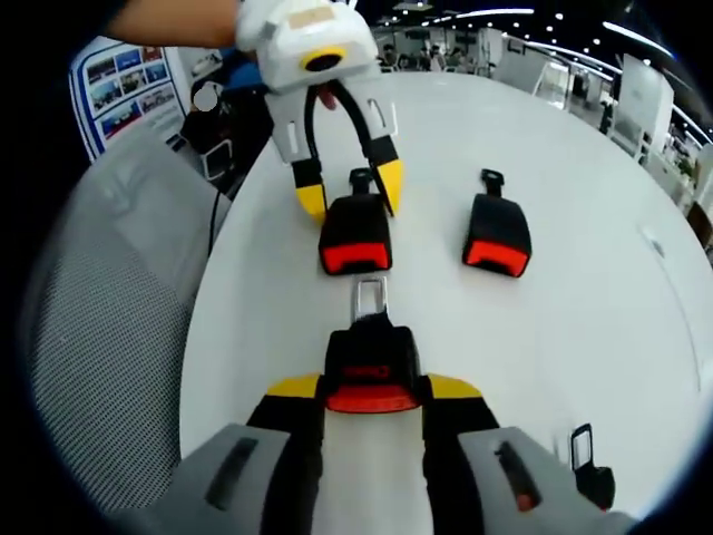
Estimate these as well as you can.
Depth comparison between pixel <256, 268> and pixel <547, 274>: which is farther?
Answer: Pixel <256, 268>.
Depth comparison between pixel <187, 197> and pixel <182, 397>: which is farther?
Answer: Pixel <187, 197>.
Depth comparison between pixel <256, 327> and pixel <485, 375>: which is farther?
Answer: Pixel <256, 327>.
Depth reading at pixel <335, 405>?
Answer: 102 mm.
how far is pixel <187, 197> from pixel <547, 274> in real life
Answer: 390 mm.
